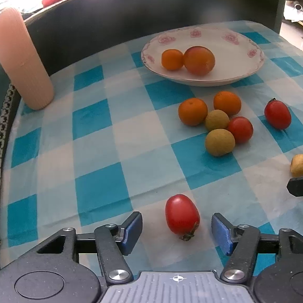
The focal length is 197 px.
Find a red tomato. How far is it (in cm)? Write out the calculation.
Pixel: (181, 217)
Edge pixels: (168, 198), (193, 233)
Apparent size = sqrt((193 - 168)**2 + (233 - 198)**2) = 43 px
True size ~ 3.4 cm
Depth = focal length * true size / apparent size = 197 * 3.4 / 43 = 15.6 cm
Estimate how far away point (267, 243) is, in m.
0.088
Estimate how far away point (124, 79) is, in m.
0.272
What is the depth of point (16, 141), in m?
0.227
